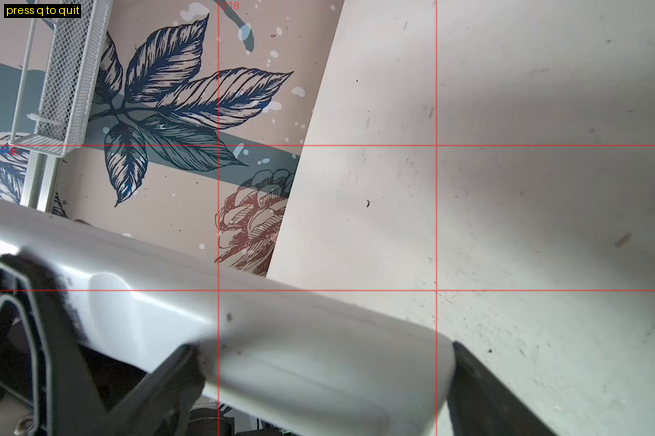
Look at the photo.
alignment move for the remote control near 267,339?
left 14 millimeters; up 16 millimeters
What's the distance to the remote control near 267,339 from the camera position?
about 81 millimeters
